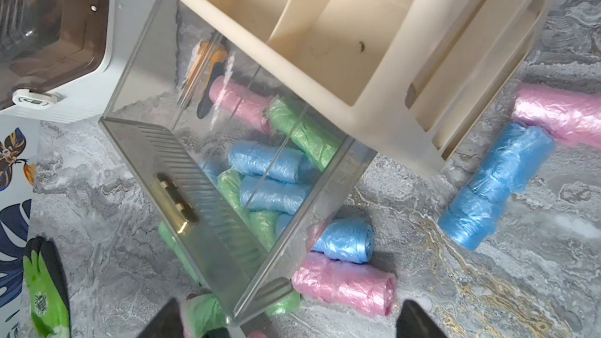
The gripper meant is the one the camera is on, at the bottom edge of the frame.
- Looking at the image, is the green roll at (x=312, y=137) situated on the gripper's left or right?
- right
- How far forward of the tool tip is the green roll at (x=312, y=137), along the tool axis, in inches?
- 10.9 inches
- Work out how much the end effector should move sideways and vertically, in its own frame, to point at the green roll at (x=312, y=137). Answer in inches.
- right by 0.8 inches, then down by 3.4 inches
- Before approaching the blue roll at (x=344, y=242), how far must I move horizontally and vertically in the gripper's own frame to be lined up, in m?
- right by 0.051 metres, then down by 0.158 metres
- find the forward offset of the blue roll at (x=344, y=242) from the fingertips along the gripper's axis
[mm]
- 195 millimetres
